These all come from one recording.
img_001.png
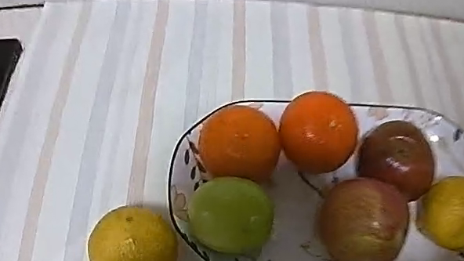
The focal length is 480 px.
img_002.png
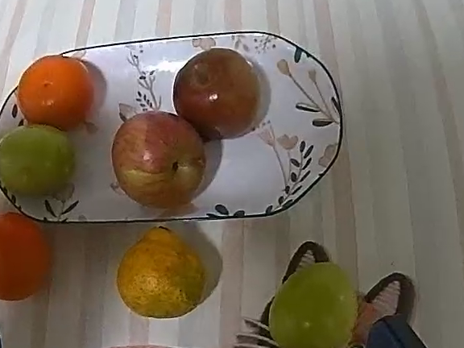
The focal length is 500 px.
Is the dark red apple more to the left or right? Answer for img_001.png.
Right.
